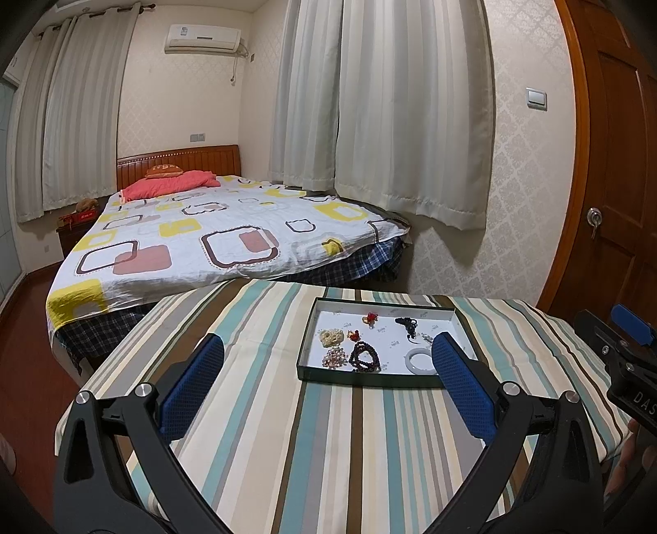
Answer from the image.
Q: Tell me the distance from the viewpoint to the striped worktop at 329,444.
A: 28.2cm
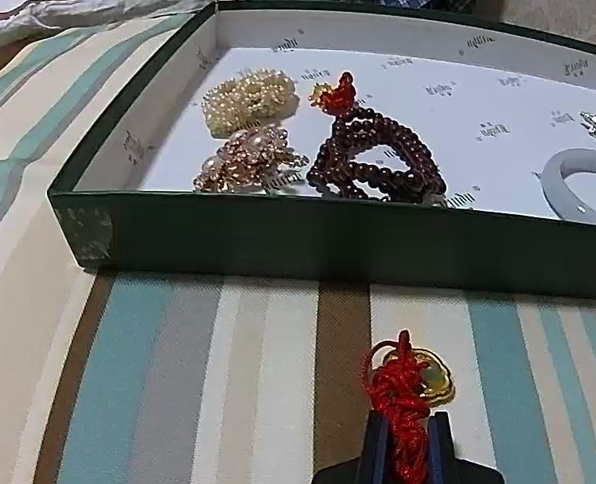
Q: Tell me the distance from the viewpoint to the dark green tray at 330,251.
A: 15.6cm
